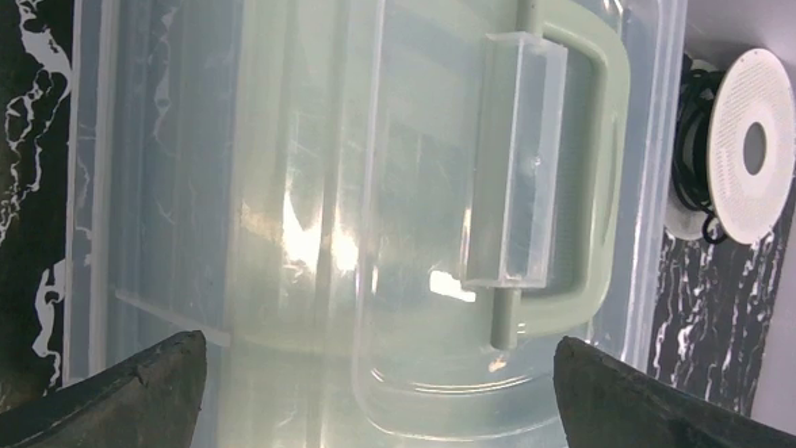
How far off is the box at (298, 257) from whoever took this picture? Approximately 15.3 centimetres
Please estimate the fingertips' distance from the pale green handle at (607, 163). Approximately 12.3 centimetres
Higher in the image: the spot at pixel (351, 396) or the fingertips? The fingertips
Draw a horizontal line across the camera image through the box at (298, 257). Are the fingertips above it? No
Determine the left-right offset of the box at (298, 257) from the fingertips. Left 2.1 centimetres
